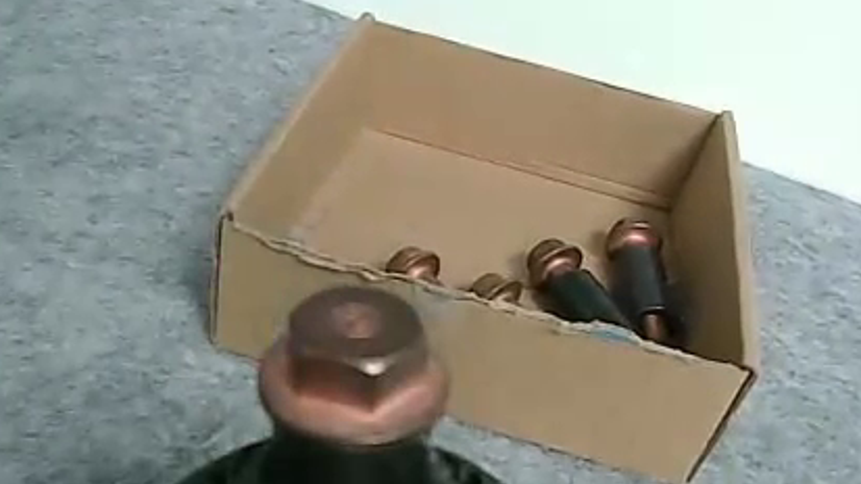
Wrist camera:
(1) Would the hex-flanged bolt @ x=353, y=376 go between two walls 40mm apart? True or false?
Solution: true
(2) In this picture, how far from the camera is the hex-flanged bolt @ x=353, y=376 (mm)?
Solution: 96mm
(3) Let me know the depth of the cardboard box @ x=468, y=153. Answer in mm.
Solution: 398mm
